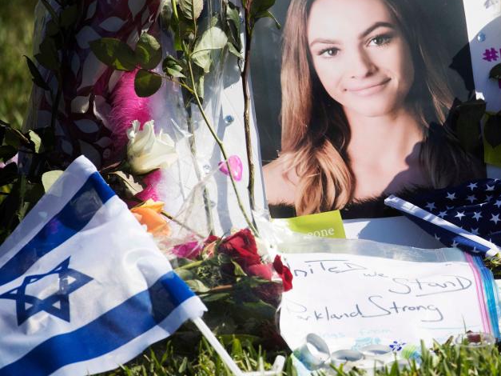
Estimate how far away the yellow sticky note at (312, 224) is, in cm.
404.0
